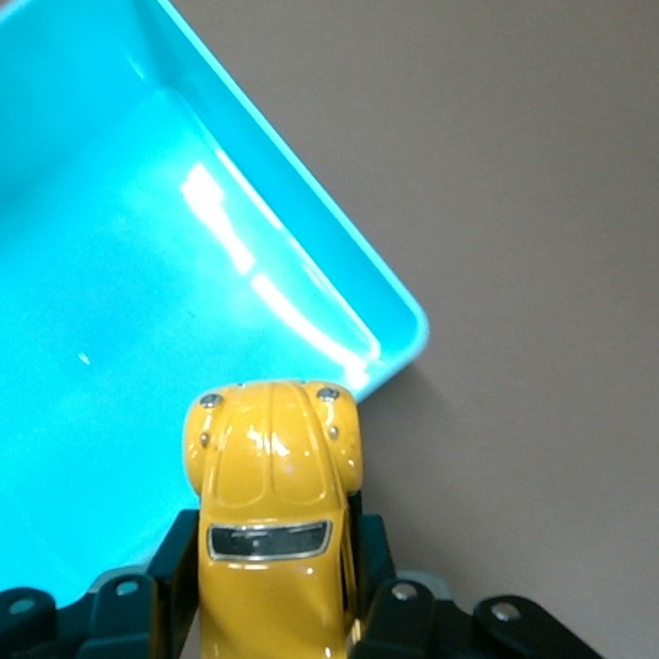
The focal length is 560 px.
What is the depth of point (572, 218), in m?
0.34
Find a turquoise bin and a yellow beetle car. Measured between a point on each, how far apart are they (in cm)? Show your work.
Turquoise bin: at (89, 243), depth ≈ 34.8 cm
Yellow beetle car: at (273, 447), depth ≈ 13.9 cm
Gap in the image plane ≈ 15.9 cm
Depth gap = 34.8 − 13.9 = 20.9 cm
Straight-line distance = √(gap in the image plane² + depth gap²) = √(15.9² + 20.9²) = 26.3 cm
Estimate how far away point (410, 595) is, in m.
0.11
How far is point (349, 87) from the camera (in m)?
0.35
